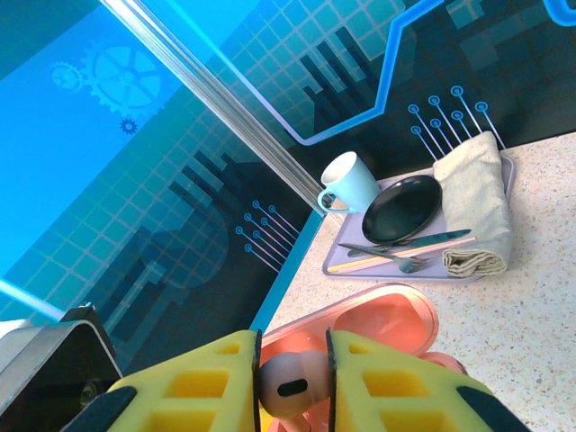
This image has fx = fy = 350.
### What distance is the pink earbud at [292, 382] from the camera at, in cm? Return JSON.
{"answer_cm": 7.9}

### What distance is the spot at [56, 404] from the camera at, in cm? Return JSON.
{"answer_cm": 8.6}

### What distance is the spot at [274, 142] from the camera at, in cm? Return JSON.
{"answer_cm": 80.9}

### What distance is the spot at [255, 63] from the camera at, in cm? Return JSON.
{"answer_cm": 66.0}

### What distance is the spot at [231, 64] from the camera at, in cm? Return JSON.
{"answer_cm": 69.0}

### What distance is the spot at [478, 85] from the camera at, in cm? Return JSON.
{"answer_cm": 49.7}

### Camera-to-spot at [35, 97] range, in cm? Return JSON.
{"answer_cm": 57.5}

### Could you estimate how far the spot at [305, 297] is from the camera, in cm? Return JSON.
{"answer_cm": 66.4}

